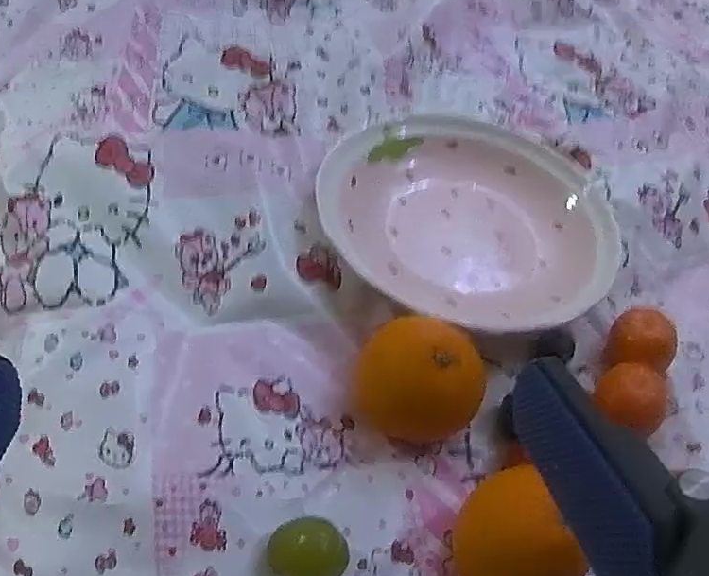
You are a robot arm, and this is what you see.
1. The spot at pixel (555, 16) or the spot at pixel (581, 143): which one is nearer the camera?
the spot at pixel (581, 143)
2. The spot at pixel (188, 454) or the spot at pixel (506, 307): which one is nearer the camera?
the spot at pixel (188, 454)
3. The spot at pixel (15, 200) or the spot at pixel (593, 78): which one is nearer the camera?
the spot at pixel (15, 200)
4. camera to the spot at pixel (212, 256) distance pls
approximately 325 millimetres
